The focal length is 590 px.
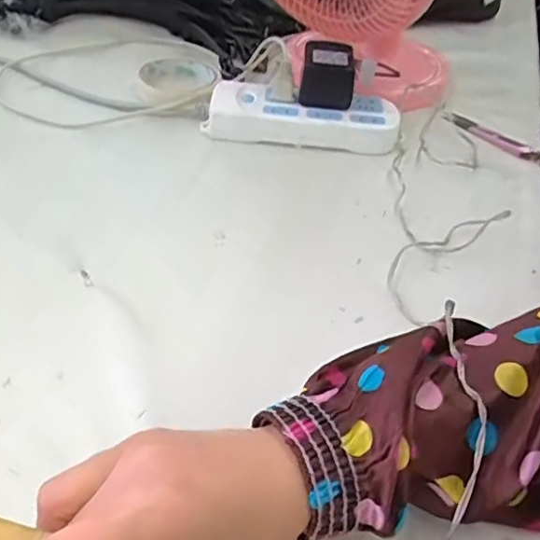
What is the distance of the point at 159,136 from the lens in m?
0.557

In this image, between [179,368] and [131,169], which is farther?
[131,169]

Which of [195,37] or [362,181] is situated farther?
[195,37]

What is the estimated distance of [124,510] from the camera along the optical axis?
0.211 metres

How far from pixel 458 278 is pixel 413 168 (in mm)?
130

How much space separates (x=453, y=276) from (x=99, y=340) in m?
0.262

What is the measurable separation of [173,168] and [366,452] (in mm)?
349

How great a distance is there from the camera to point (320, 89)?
56.6 cm

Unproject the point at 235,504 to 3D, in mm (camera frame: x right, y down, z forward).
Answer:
(-13, 91, 228)

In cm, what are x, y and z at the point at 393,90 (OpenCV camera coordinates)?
(13.3, -19.4, 63.6)

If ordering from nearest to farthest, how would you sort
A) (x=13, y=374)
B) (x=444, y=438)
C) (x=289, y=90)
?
(x=444, y=438) < (x=13, y=374) < (x=289, y=90)

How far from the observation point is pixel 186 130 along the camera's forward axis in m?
0.578

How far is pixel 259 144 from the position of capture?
0.563 metres

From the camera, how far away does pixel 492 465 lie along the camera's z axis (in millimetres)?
273

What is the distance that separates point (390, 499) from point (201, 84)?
509 millimetres

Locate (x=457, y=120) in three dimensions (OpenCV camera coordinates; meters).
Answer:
(0.199, -0.158, 0.624)

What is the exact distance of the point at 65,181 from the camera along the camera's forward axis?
0.501m

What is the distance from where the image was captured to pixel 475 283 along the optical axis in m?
0.451

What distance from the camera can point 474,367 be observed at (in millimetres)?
293

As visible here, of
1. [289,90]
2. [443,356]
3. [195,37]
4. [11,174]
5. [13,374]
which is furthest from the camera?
[195,37]

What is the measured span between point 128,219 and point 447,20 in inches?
23.53

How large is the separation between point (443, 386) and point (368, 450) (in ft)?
0.184

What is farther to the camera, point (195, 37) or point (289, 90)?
point (195, 37)
